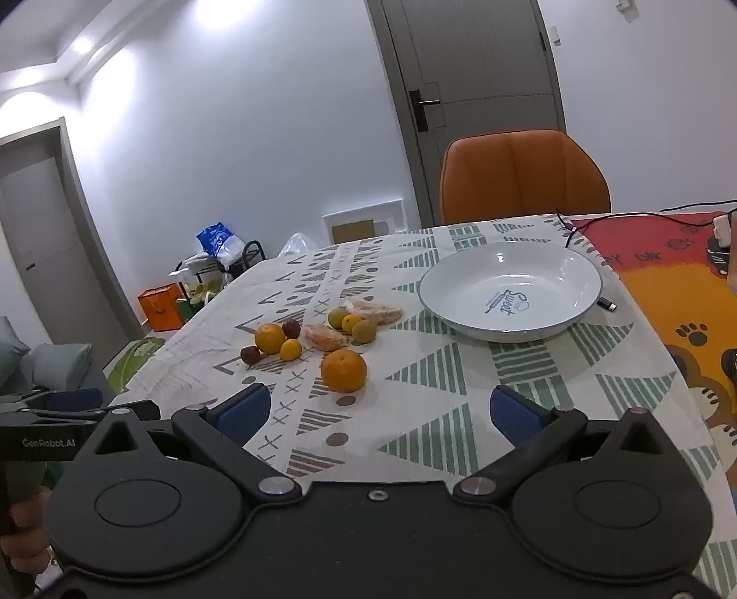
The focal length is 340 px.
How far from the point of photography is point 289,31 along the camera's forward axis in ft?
4.64

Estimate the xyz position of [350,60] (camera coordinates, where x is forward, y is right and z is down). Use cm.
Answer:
(148.5, -14.7, -129.3)

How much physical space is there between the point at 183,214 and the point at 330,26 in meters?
1.56

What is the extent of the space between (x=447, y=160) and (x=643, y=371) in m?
0.73

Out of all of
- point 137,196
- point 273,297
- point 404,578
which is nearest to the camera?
point 404,578

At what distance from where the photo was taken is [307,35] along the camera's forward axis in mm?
1424

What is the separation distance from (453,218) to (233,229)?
1.72 meters

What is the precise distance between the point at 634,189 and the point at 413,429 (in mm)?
1314

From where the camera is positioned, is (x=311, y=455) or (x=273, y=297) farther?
(x=273, y=297)

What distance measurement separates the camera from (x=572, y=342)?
29.9cm

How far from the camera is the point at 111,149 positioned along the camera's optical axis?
72.73 inches

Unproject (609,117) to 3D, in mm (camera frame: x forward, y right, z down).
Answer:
(1004, 932, -754)

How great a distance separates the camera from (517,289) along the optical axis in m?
0.40

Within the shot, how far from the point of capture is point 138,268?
7.703ft

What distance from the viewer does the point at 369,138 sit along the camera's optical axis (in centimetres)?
169.9

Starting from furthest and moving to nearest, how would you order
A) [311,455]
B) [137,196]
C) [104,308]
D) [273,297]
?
[104,308]
[137,196]
[273,297]
[311,455]

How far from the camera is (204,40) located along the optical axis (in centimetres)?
144.4

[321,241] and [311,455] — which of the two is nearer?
[311,455]

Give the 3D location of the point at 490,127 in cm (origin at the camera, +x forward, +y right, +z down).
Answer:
(156.9, 58.8, -92.5)

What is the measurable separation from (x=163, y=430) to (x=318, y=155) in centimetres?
193.5

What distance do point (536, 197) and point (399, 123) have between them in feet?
3.55

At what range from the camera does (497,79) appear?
1429 millimetres

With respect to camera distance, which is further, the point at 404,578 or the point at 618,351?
the point at 618,351
